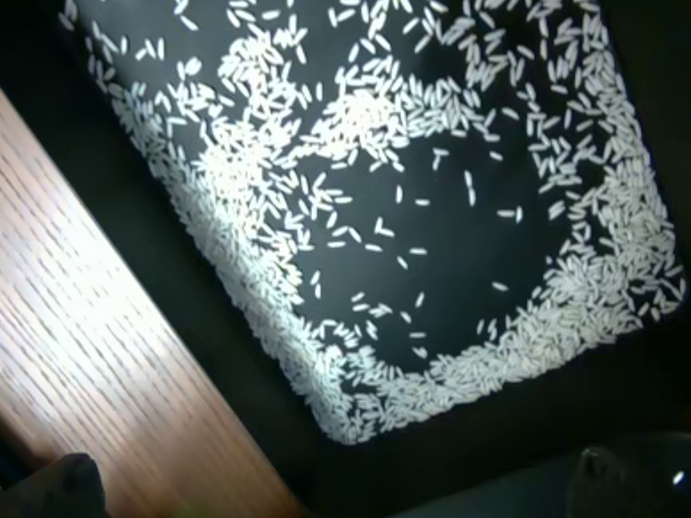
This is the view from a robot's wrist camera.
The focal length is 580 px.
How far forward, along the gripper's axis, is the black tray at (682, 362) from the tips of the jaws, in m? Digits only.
0.115
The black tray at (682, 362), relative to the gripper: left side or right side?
right
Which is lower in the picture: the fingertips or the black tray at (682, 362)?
the fingertips
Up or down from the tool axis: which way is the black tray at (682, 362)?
down
